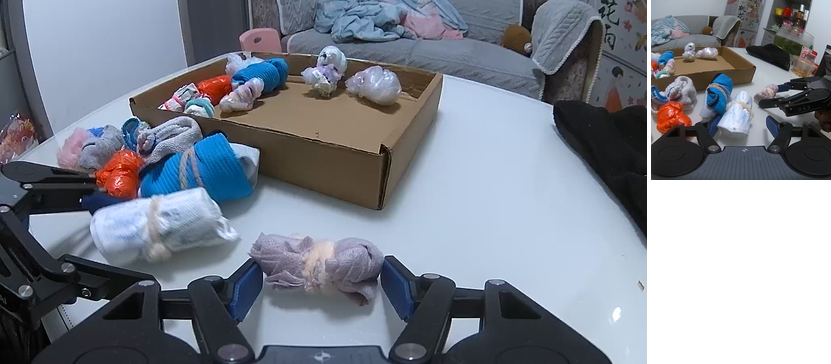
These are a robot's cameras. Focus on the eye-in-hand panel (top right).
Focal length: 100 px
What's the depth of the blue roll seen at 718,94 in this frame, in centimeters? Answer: Maybe 14.4 centimeters.
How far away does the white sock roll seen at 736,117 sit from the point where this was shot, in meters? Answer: Depth: 0.130 meters.
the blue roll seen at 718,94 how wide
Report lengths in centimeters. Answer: I'd put it at 3.6 centimeters.
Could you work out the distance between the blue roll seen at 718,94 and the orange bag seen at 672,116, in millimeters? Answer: Around 73 millimeters.
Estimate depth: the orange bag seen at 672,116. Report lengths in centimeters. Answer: 10.5 centimeters.
